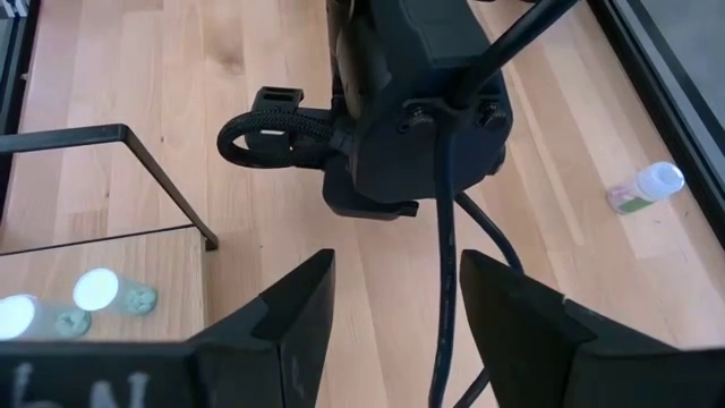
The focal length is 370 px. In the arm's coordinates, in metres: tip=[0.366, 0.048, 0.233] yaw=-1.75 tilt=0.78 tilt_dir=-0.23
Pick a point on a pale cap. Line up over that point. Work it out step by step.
Pale cap: at (642, 187)
Spot straight below the gripper: (360, 334)
Error right in the image ≈ 0.277 m
Error up in the image ≈ 0.133 m
Image right, in the arm's axes = (cos(yaw), sin(yaw)) = (cos(-1.75), sin(-1.75)) = (-0.178, -0.984)
Image up, in the arm's axes = (-sin(yaw), cos(yaw)) = (0.984, -0.178)
Move = error right · image right + error up · image up = 0.277 · (-0.178, -0.984) + 0.133 · (0.984, -0.178) = (0.082, -0.296) m
Goal = tip + move = (0.366, 0.048) + (0.082, -0.296) = (0.448, -0.248) m
Distance to move = √(0.082² + (-0.296)²) = 0.307 m
Lined up before moving (within 0.02 m)? 0.307 ≥ 0.02, so no
